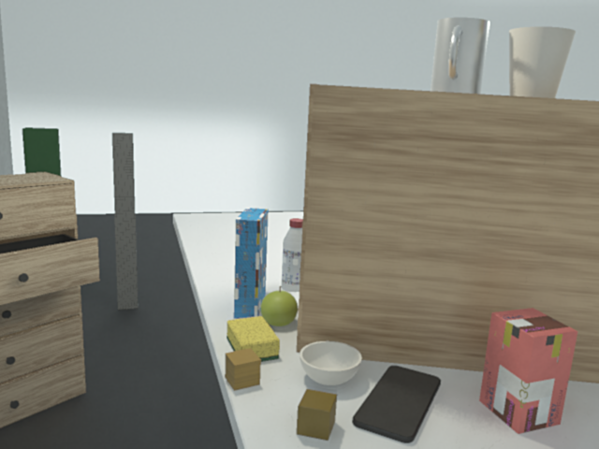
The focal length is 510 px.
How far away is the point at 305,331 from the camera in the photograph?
735mm

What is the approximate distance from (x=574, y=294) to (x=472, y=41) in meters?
0.37

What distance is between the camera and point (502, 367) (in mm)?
595

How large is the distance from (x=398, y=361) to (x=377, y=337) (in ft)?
0.15

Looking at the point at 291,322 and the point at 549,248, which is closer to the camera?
the point at 549,248

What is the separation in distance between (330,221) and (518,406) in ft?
1.06

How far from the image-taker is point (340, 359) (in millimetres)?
704

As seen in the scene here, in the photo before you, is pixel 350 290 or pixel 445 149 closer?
pixel 445 149

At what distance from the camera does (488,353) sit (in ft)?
2.03

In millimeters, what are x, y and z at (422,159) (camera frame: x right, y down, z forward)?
(161, -85, 657)

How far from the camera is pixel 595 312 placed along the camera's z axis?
0.67 m

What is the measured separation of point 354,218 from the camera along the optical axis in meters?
0.69

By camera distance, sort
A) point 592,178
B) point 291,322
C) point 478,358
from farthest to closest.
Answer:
point 291,322 > point 478,358 > point 592,178

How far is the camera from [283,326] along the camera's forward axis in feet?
2.73

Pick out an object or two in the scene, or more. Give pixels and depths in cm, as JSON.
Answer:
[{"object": "sponge", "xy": [254, 337], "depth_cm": 72.3}, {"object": "cup", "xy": [537, 60], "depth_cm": 63.6}, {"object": "bowl", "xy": [329, 359], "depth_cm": 70.7}, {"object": "bottle", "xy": [292, 256], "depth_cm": 97.0}]

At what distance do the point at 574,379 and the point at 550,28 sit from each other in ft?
1.55

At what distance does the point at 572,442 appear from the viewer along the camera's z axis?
0.56m

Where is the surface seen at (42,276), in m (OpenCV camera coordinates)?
(-0.798, 0.162, 1.634)
